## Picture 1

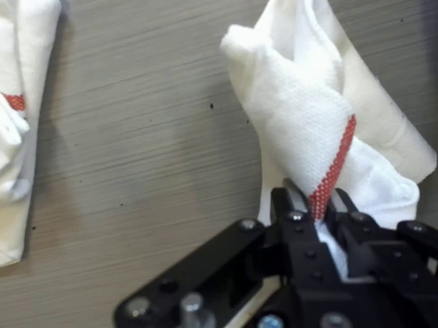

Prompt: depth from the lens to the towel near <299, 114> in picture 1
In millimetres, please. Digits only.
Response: 138

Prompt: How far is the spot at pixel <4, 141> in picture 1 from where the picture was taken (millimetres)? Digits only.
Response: 207

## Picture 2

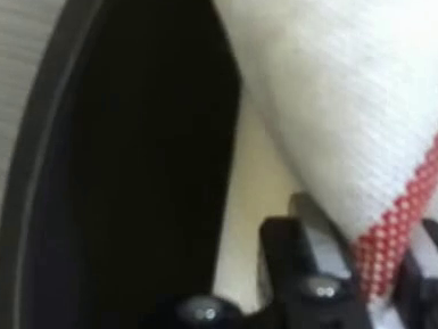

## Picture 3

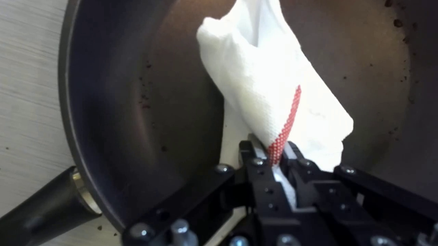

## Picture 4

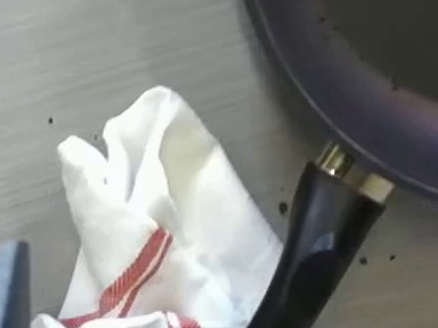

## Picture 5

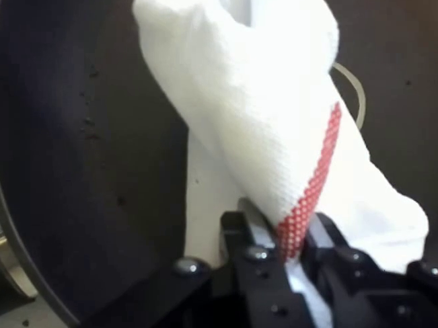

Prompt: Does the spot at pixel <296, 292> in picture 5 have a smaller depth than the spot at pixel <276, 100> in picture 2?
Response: yes

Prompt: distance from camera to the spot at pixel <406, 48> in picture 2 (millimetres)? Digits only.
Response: 147

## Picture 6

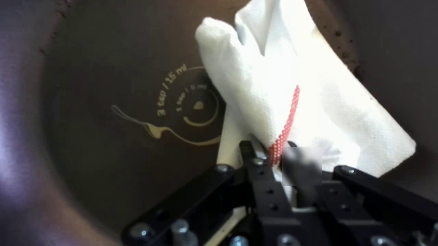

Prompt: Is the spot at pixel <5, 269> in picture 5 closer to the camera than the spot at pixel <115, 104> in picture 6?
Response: no

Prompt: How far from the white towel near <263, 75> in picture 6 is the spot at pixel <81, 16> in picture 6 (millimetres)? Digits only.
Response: 138

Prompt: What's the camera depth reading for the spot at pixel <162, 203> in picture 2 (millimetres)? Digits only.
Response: 221

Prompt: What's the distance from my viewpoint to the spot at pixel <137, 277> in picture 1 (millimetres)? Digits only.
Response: 278

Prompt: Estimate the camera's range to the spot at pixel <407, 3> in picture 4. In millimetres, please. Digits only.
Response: 436

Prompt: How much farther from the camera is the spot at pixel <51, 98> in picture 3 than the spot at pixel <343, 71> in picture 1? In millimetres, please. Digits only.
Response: 62

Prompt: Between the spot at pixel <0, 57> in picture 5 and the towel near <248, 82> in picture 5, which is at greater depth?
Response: spot at pixel <0, 57> in picture 5

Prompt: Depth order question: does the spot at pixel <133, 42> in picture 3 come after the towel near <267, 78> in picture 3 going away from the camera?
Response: yes

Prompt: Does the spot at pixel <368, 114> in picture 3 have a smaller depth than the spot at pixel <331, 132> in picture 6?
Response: no

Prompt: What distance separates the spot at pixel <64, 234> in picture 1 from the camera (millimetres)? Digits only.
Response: 269

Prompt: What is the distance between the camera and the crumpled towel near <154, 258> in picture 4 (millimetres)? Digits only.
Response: 417

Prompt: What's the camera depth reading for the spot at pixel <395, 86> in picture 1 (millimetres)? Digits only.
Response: 195

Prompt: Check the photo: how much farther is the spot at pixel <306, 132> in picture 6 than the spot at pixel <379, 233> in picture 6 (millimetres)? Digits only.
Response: 88

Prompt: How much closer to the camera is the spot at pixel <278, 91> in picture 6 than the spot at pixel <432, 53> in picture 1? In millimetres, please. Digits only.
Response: 38

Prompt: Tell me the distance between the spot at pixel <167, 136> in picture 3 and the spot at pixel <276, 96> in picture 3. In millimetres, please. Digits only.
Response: 117

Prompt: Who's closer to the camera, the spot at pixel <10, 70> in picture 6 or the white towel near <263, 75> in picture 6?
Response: white towel near <263, 75> in picture 6

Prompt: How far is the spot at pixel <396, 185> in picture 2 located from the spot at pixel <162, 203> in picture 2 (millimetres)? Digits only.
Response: 88

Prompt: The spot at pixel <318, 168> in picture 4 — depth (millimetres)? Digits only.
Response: 409

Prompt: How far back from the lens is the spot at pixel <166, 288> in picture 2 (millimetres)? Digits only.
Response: 225

